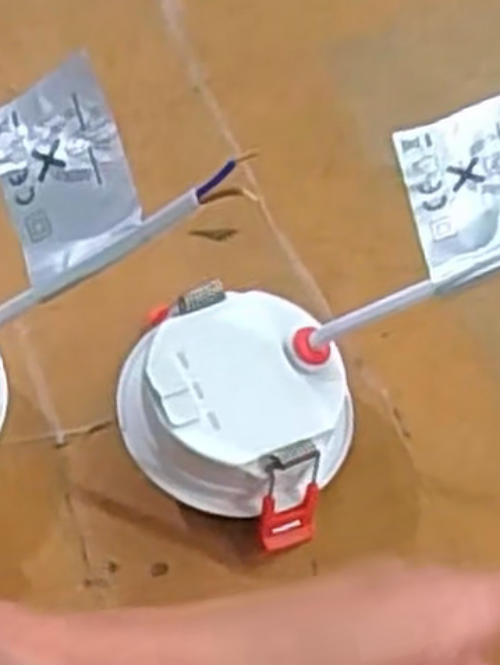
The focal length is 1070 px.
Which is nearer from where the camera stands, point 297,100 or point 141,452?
point 141,452

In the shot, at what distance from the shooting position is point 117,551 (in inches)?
12.95

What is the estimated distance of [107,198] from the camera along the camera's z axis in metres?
0.297

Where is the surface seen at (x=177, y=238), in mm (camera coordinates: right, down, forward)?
(-25, -31, 375)

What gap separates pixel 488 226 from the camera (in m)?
0.308

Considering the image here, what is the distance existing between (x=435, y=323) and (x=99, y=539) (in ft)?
0.431

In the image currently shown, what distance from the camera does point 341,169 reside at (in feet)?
1.246

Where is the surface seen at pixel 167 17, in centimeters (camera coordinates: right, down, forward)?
(-3.0, -11.3, 41.3)

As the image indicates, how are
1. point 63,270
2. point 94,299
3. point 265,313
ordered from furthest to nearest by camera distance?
point 94,299 > point 265,313 > point 63,270

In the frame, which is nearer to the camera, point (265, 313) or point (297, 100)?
point (265, 313)

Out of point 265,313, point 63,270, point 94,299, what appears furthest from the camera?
point 94,299

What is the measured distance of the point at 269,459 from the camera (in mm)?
305

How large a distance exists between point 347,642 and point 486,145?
158 millimetres

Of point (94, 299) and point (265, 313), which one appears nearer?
point (265, 313)

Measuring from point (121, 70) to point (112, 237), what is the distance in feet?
0.422

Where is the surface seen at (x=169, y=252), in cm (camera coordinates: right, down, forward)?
(-2.8, -2.7, 37.6)

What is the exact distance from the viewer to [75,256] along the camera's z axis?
0.975 ft

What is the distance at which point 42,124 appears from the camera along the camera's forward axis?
31.0cm

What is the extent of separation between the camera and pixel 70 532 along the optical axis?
13.08 inches

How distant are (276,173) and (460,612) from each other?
186 mm

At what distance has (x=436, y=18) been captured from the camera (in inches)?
15.98

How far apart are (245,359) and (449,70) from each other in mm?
144
